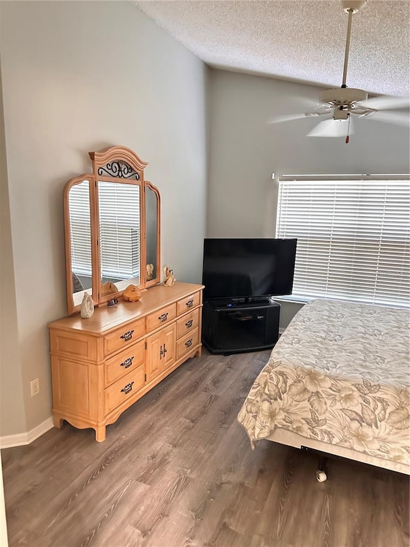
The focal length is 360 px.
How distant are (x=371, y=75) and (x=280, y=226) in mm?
1809

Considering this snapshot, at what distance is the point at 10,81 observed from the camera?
209 centimetres

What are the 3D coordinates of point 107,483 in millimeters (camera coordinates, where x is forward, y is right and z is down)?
(2113, -569, 1231)

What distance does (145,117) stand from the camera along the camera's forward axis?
10.9 feet

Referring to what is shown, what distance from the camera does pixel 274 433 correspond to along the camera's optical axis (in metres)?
2.22

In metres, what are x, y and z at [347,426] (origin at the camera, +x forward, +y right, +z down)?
(2.03, 0.80, 0.86)

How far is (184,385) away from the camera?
10.8 feet

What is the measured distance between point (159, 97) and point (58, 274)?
2.06m

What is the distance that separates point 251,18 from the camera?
2621 millimetres

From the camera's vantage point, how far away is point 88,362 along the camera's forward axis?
2389 millimetres

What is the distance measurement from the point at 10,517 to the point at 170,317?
1.75 metres

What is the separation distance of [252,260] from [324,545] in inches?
108

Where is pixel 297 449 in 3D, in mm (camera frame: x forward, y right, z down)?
(2473, 635, 1208)

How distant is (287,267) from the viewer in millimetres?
4203

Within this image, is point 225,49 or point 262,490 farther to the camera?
point 225,49

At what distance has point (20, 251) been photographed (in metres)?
2.24

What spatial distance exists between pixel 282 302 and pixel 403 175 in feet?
6.32

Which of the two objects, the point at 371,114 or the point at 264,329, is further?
the point at 264,329

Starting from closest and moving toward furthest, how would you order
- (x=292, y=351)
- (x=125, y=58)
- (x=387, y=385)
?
1. (x=387, y=385)
2. (x=292, y=351)
3. (x=125, y=58)

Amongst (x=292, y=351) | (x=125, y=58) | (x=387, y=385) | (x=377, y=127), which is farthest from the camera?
(x=377, y=127)

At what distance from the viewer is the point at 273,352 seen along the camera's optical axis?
241 cm

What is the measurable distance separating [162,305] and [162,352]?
0.42 m
